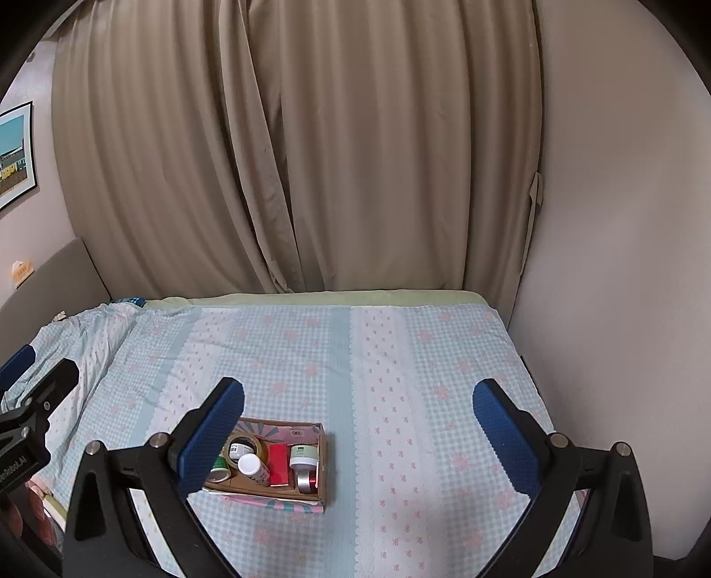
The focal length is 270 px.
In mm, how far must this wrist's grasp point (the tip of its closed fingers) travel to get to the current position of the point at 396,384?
559

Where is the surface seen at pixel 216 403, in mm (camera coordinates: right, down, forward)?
(-50, 38, 83)

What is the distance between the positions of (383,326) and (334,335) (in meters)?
0.15

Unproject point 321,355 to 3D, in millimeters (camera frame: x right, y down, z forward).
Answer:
(-96, 155, 732)

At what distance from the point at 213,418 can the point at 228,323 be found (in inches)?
33.12

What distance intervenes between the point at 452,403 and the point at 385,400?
0.537 ft

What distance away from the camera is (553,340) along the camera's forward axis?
0.68 m

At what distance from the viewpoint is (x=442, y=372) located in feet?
2.20

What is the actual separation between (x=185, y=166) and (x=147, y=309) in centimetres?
60.9

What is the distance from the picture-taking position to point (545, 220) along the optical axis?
0.68 m

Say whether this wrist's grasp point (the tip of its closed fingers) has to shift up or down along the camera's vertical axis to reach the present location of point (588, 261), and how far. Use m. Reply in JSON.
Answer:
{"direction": "up", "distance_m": 0.132}

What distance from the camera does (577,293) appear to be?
0.56m

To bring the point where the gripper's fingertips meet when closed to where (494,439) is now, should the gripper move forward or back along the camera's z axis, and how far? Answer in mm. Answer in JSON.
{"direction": "back", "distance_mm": 45}

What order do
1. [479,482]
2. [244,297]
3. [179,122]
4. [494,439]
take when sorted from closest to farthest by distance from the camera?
[494,439], [479,482], [179,122], [244,297]

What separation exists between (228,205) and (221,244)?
0.525 ft

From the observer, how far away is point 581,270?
53.4cm

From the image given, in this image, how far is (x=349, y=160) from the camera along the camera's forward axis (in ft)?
2.33

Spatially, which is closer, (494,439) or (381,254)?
(494,439)

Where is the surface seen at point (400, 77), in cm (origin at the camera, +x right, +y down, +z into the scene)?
(11.5, -58.1, 52.8)

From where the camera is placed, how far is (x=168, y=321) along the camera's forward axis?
838mm

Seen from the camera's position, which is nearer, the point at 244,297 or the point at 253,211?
the point at 253,211

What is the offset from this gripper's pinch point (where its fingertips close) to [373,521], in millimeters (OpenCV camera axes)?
(31, 389, 260)

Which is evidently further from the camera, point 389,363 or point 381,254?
point 381,254

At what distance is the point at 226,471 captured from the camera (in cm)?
42.4

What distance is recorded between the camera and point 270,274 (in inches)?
38.19

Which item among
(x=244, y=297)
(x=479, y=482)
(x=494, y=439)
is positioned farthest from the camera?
(x=244, y=297)

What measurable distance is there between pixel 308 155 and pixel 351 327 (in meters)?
0.54
